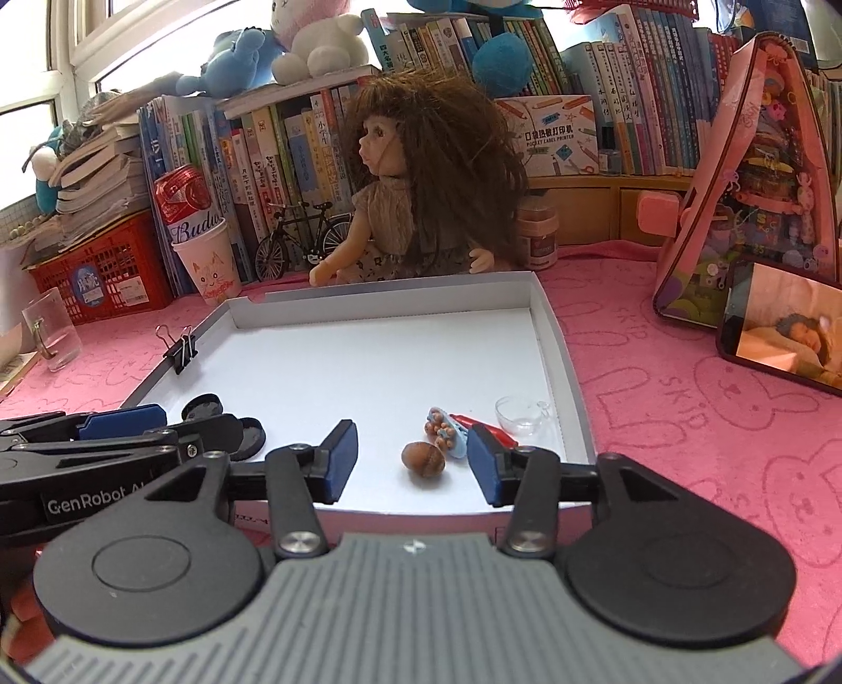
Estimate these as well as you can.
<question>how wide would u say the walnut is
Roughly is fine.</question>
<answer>2 cm</answer>
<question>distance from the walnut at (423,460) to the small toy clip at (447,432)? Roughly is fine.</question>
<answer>2 cm</answer>
